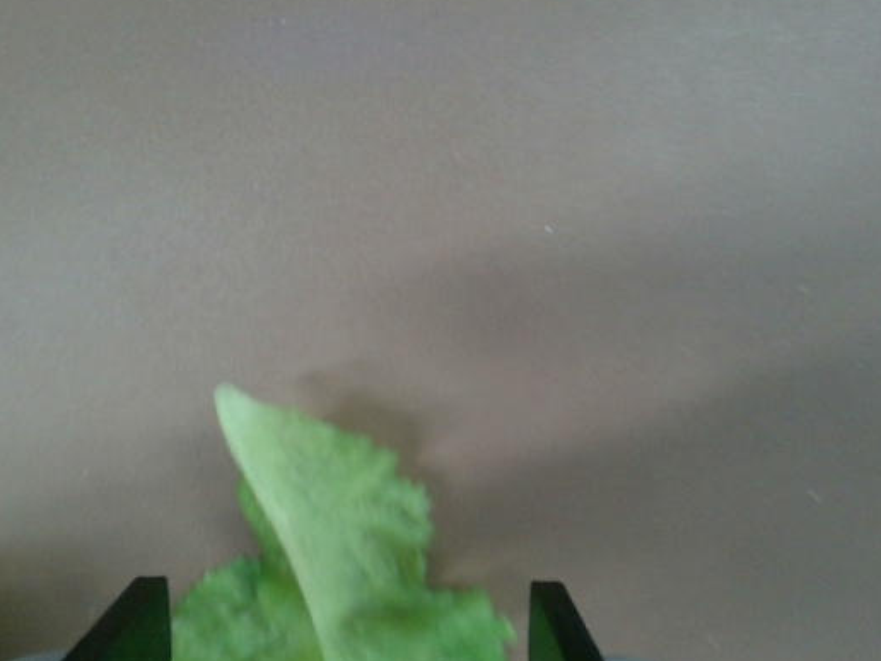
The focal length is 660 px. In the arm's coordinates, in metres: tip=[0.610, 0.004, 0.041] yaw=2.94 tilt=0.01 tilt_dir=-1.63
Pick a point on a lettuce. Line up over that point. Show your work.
Lettuce: at (337, 629)
Going straight down, the gripper lands at: (359, 571)
Gap right in the image ≈ -0.007 m
Gap up in the image ≈ -0.018 m
Image right, in the arm's axes = (cos(yaw), sin(yaw)) = (cos(2.94), sin(2.94)) = (-0.980, 0.200)
Image up, in the arm's axes = (-sin(yaw), cos(yaw)) = (-0.200, -0.980)
Move = gap right × image right + gap up × image up = -0.007 × (-0.980, 0.200) + (-0.018) × (-0.200, -0.980) = (0.010, 0.016) m
Goal = tip + move = (0.610, 0.004) + (0.010, 0.016) = (0.620, 0.020) m
Length of the move = √(0.010² + 0.016²) = 0.019 m
Lined up before moving (within 0.02 m)? 0.019 < 0.02, so yes
